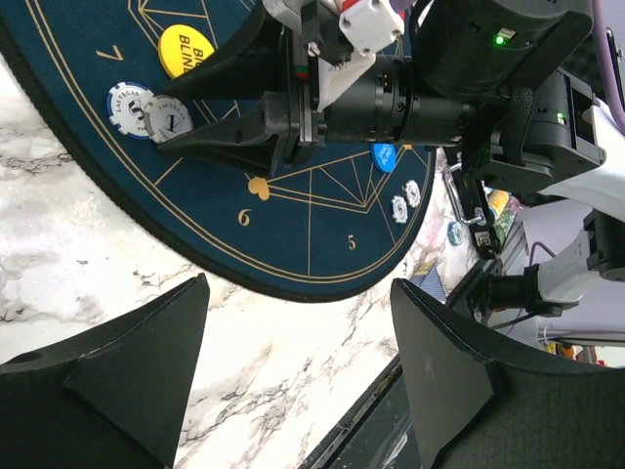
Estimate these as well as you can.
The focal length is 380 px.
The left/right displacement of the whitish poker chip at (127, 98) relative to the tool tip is 12.3 centimetres left.
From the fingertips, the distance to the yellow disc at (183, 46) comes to 24.3 centimetres.
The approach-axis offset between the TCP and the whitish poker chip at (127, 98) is 16.0 centimetres.
